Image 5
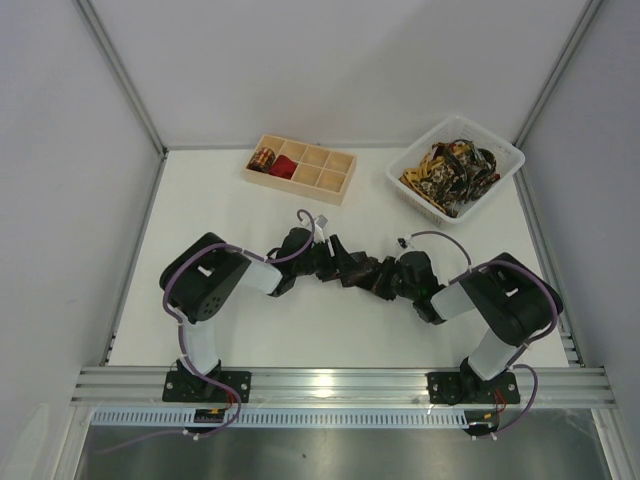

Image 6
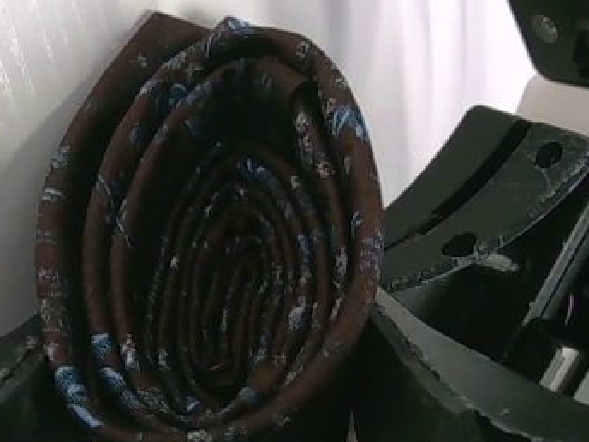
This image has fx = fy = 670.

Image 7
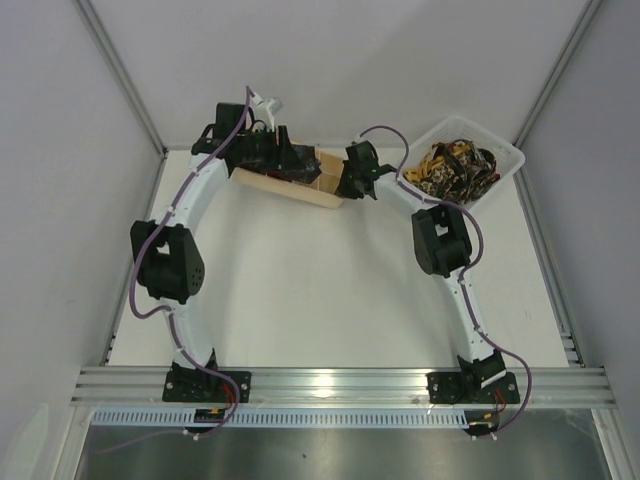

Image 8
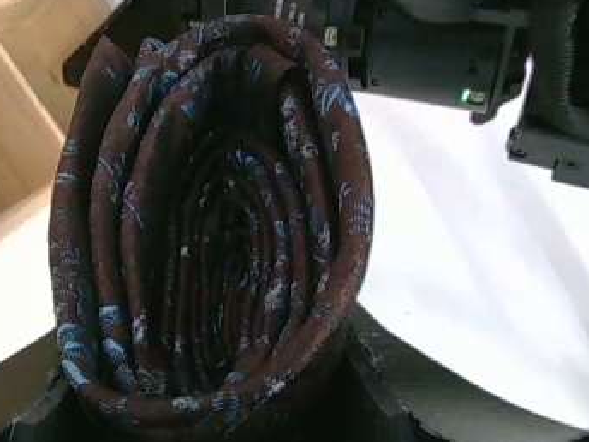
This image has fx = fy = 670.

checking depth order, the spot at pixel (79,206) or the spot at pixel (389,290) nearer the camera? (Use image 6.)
The spot at pixel (79,206)

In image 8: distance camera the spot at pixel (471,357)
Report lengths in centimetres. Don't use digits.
Fifty-one centimetres

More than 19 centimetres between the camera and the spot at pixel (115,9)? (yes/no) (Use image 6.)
No

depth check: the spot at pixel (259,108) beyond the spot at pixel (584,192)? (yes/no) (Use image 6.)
No

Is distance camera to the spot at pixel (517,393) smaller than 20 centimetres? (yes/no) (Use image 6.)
Yes

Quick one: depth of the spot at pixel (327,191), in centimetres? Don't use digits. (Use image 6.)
Twelve centimetres

